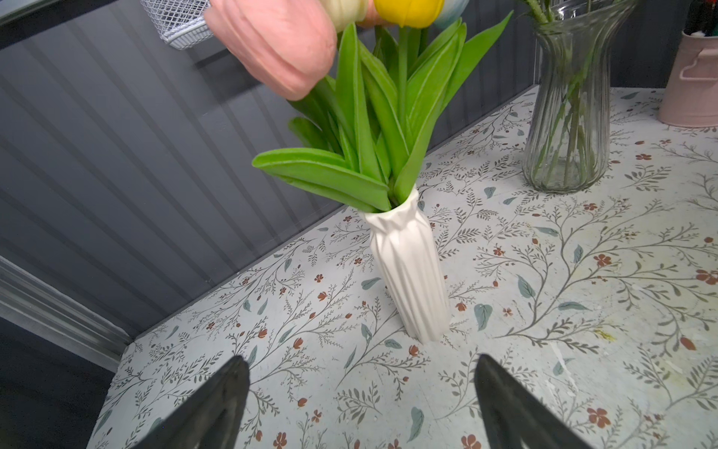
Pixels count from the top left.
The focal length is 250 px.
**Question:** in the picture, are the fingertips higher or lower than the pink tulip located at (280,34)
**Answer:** The fingertips are lower in the picture.

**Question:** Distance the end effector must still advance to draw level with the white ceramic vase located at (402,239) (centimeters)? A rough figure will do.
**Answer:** Only counting the approach direction, the white ceramic vase located at (402,239) is forward of the fingertip plane by 12 cm.

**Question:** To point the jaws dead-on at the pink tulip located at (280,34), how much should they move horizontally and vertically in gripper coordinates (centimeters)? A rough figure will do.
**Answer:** In the gripper's frame, pointing the fingers straight at the pink tulip located at (280,34) calls for a shift of 3 cm to the left and 10 cm up.

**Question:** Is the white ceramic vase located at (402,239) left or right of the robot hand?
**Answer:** Relative to the gripper, the white ceramic vase located at (402,239) is on the right.

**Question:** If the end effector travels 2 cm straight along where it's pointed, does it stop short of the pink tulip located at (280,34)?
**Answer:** yes

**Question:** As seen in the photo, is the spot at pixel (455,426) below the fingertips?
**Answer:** Yes.

